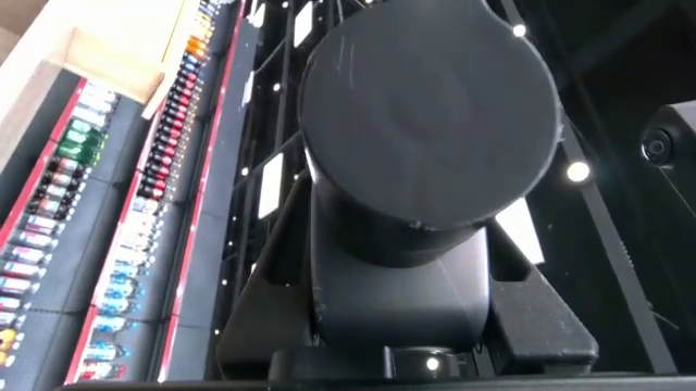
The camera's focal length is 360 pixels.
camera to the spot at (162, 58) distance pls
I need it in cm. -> 81.2 cm.
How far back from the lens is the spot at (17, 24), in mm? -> 587 mm, roughly.
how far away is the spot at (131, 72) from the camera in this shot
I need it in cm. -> Depth: 70.8 cm.
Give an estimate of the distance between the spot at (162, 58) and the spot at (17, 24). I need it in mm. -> They're about 258 mm apart.
